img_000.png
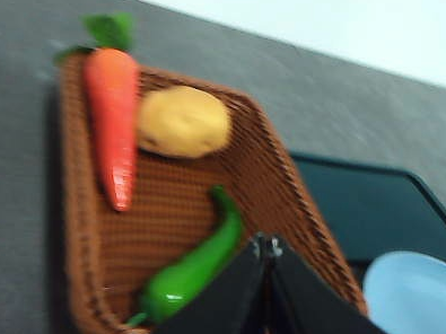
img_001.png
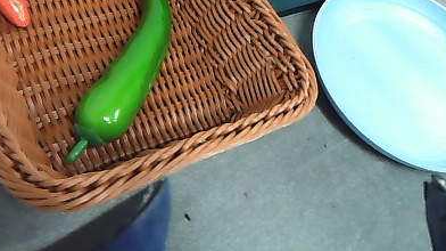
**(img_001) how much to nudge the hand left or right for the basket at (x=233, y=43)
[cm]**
Left by 4.9 cm.

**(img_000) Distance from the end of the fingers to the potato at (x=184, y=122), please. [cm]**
Approx. 31.7 cm.

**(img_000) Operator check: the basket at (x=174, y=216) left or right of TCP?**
Left.

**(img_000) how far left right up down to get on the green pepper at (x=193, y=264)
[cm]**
Left by 4.9 cm / down by 12.0 cm.

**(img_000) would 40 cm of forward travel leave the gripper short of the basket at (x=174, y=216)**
No.

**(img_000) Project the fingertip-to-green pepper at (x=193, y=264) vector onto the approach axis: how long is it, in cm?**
Approx. 17.7 cm.

